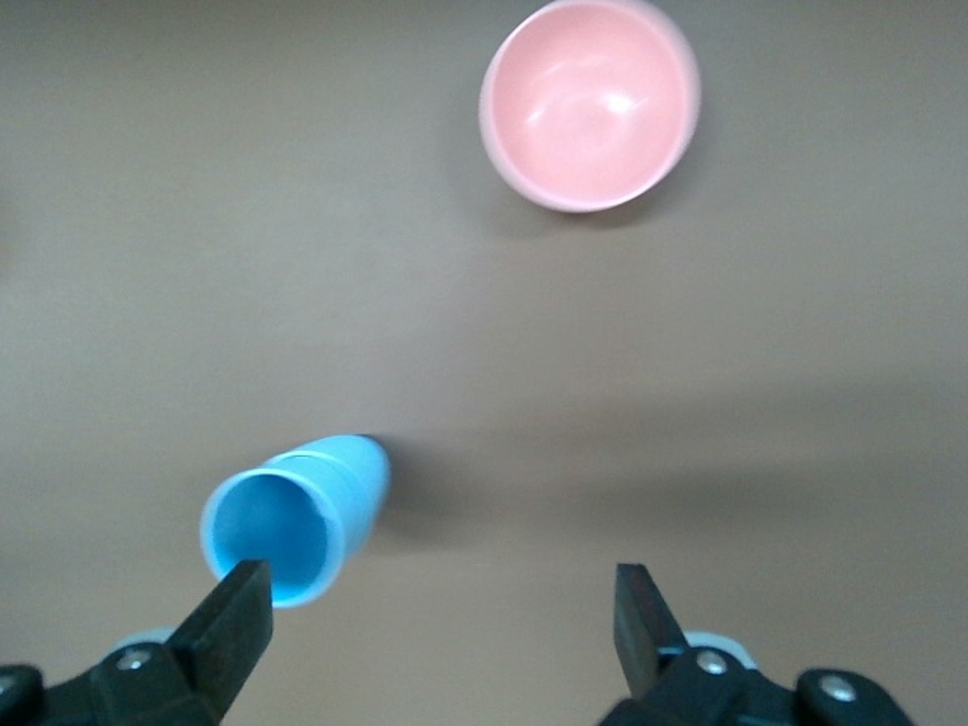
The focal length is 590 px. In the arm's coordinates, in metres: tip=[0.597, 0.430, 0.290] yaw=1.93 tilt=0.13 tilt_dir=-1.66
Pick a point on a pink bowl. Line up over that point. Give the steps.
Pink bowl: pixel (590, 94)
Going straight down, the gripper lands at: (514, 418)
Gap right in the image ≈ 0.057 m
Gap up in the image ≈ 0.238 m
Image right, in the arm's axes = (cos(yaw), sin(yaw)) = (cos(1.93), sin(1.93)) = (-0.352, 0.936)
Image up, in the arm's axes = (-sin(yaw), cos(yaw)) = (-0.936, -0.352)
Move = gap right · image right + gap up · image up = 0.057 · (-0.352, 0.936) + 0.238 · (-0.936, -0.352) = (-0.243, -0.030) m
New position = tip + move = (0.597, 0.430) + (-0.243, -0.030) = (0.354, 0.400) m
Distance to move = √((-0.243)² + (-0.030)²) = 0.245 m
Lined up before moving (within 0.02 m)? 0.245 ≥ 0.02, so no
